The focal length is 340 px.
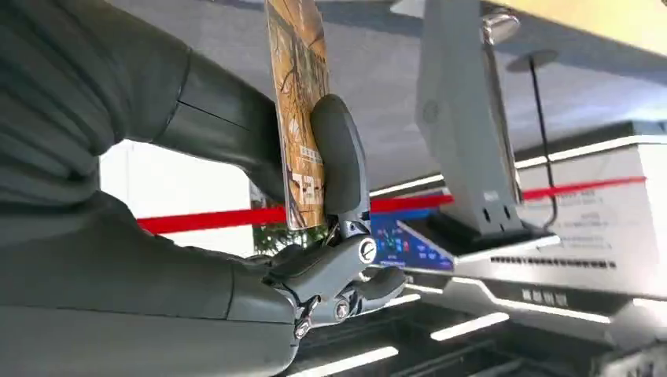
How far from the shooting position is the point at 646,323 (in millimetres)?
4088

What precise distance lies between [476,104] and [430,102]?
166 millimetres

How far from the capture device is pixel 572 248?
478.7cm

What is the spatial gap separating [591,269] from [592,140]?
1759 millimetres

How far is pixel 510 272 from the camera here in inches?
222.12

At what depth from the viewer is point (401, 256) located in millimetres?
7936

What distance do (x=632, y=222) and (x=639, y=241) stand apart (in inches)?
9.33

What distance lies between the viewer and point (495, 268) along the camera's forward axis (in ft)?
19.31

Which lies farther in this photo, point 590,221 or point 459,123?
point 590,221

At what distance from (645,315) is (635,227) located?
1.07 metres

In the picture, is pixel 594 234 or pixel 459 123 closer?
pixel 459 123

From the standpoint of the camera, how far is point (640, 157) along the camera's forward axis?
13.349 feet

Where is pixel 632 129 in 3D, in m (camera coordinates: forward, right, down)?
(4.123, 3.653, -0.747)

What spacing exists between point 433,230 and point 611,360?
191.6cm

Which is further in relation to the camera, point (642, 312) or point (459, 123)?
point (642, 312)

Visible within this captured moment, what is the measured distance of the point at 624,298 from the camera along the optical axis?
4295 millimetres

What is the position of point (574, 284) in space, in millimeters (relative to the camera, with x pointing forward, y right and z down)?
(4792, 3417, 1338)

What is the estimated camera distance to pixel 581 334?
4.71 meters

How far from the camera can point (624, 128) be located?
13.759 feet

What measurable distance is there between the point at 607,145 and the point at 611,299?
201.4 cm

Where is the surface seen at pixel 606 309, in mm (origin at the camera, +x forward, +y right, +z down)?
(4461, 3599, 1570)
